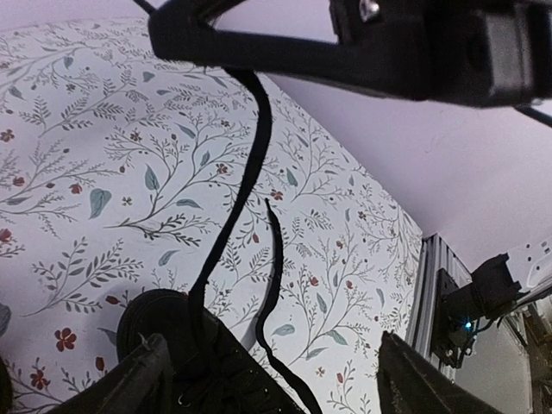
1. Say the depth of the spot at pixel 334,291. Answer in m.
Somewhere near 0.320 meters.
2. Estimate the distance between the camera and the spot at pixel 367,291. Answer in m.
Roughly 0.348 meters.
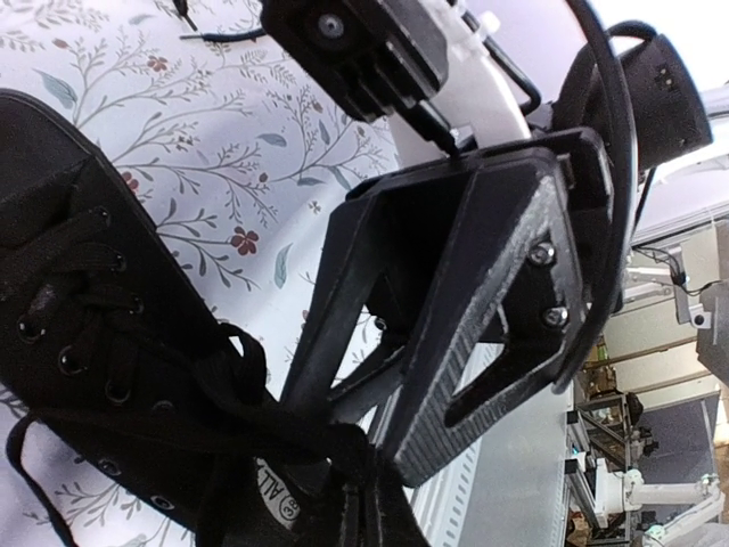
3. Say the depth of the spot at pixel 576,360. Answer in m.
Somewhere near 0.103 meters.
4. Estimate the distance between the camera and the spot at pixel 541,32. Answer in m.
Roughly 0.488 meters.
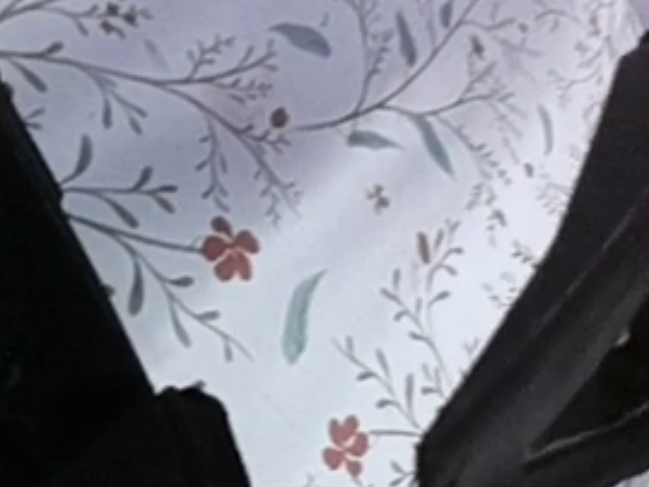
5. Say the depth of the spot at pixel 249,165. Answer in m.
Somewhere near 0.221 meters.
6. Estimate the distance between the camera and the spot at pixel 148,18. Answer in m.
Roughly 0.207 meters.
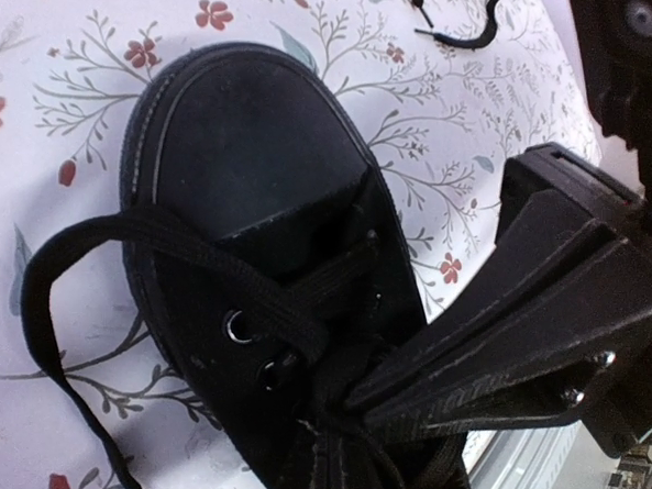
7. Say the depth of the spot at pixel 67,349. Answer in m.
Somewhere near 0.091 meters.
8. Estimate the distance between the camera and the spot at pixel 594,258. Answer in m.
Roughly 0.076 meters.
